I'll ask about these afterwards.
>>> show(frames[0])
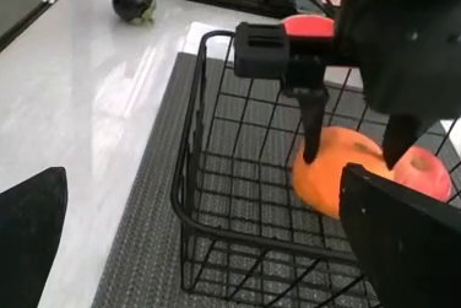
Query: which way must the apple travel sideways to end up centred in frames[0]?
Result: left
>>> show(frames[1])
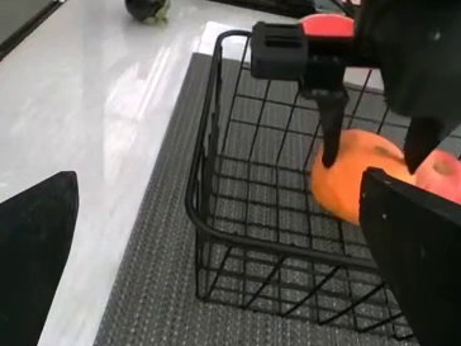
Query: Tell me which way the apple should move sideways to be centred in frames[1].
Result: left
